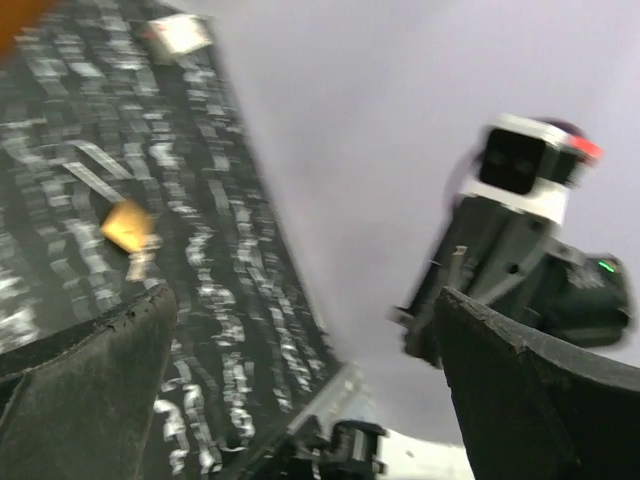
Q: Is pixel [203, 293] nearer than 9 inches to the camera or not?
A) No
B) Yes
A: A
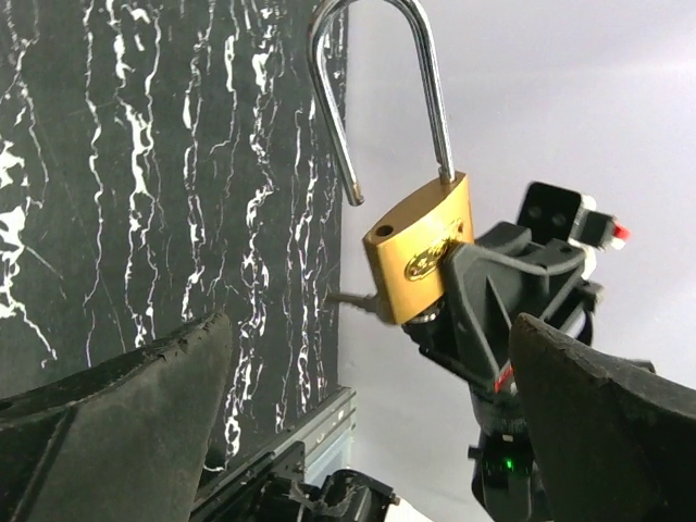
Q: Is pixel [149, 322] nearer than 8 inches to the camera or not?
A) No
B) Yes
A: A
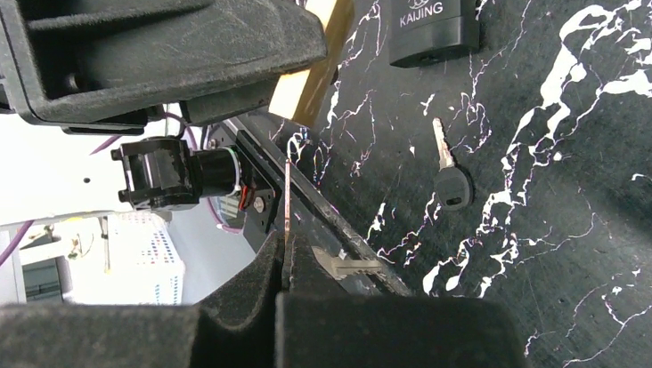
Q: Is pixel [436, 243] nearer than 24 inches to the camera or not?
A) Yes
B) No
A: A
